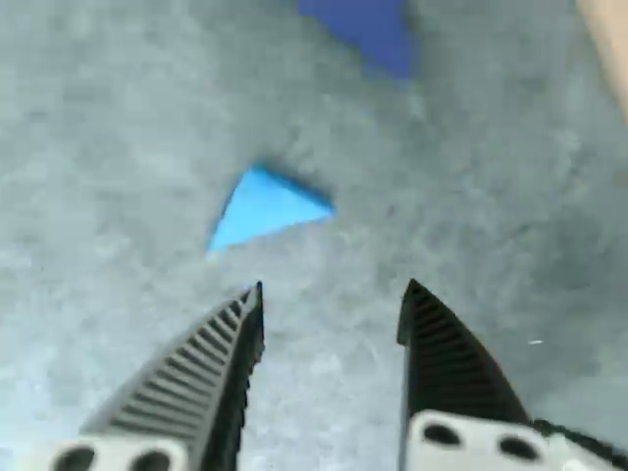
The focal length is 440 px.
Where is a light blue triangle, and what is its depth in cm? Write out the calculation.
Position in the image: (264, 204)
Edge pixels: (251, 165), (272, 231)
Size in the image = sqrt((272 - 251)**2 + (231 - 165)**2) = 69 px
Physical size ~ 2.6 cm
Depth = focal length * physical size / size in the image = 440 * 2.6 / 69 = 16.6 cm
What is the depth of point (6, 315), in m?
0.180
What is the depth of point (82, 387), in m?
0.194
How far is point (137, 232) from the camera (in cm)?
16.8
